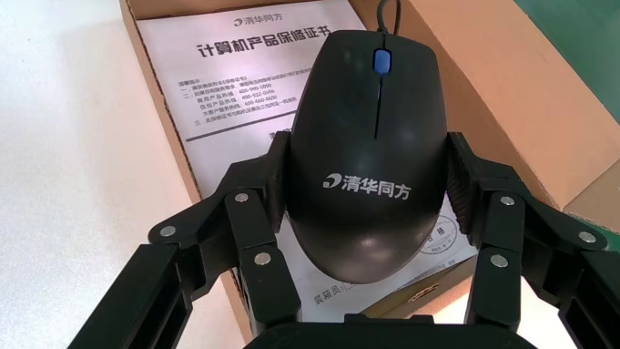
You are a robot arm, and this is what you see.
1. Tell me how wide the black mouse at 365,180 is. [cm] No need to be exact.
About 6 centimetres.
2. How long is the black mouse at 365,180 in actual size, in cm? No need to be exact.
About 9 centimetres.
